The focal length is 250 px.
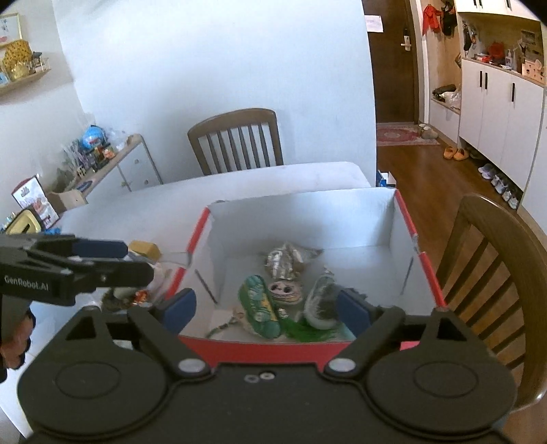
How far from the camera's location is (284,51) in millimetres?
976

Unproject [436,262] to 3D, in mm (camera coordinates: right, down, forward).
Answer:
(924, 158, 1174)

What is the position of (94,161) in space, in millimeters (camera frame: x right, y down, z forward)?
(-918, -378, 1074)

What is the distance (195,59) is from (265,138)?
1.815ft

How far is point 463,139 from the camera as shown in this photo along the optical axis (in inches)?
70.51

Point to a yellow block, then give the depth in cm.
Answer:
(145,249), 45.5 cm

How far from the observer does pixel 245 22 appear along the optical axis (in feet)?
2.886

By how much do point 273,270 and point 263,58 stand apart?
3.638 ft

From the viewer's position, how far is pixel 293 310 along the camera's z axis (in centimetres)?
32.5

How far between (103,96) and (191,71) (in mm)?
575

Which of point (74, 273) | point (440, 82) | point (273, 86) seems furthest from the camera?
point (440, 82)

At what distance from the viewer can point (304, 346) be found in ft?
0.624

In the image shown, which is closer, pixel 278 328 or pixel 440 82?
pixel 278 328

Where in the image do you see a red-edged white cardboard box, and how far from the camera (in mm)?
(403, 219), 283 mm

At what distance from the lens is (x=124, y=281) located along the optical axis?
151 mm

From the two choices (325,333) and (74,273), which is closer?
(74,273)

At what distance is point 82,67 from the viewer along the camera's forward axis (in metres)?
0.939

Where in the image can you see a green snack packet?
(258, 306)

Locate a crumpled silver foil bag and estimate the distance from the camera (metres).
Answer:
[285,258], 0.336 metres

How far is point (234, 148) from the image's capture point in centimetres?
126.9

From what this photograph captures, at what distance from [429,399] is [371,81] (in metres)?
1.369
